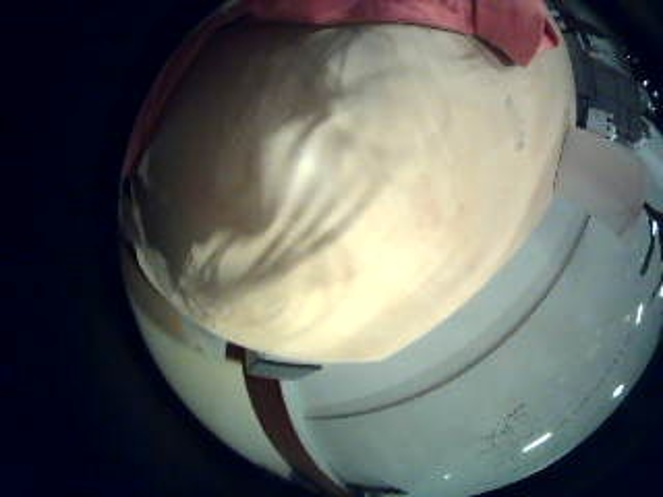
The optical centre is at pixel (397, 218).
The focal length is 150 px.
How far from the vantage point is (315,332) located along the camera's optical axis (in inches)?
4.67

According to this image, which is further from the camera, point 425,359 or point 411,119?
point 425,359

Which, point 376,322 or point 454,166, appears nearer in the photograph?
point 454,166

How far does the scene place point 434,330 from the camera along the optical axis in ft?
2.00

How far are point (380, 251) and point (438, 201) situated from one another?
0.05 meters

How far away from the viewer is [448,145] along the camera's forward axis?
0.279 feet

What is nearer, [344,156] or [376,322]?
[344,156]

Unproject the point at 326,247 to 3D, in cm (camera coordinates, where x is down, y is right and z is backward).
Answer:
(1.6, -4.0, -8.2)

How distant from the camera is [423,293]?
0.16 metres

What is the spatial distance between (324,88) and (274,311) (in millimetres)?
144

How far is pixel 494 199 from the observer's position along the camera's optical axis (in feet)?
0.45

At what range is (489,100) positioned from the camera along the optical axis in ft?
0.26

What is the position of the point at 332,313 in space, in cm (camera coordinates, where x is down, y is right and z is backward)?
(8.1, -5.6, -11.4)

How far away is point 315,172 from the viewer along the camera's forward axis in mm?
62

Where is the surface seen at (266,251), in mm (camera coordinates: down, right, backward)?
(17, -70, -66)

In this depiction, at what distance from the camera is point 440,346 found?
21.91 inches

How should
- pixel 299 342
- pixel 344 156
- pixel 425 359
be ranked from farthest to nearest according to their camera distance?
pixel 425 359 > pixel 299 342 > pixel 344 156

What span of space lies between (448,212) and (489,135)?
0.07 m

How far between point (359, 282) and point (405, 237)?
48 millimetres

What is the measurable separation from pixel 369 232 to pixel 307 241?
0.04 m

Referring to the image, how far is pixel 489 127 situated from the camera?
0.300 ft

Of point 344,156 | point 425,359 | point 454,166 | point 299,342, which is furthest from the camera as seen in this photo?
point 425,359

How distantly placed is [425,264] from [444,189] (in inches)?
2.71
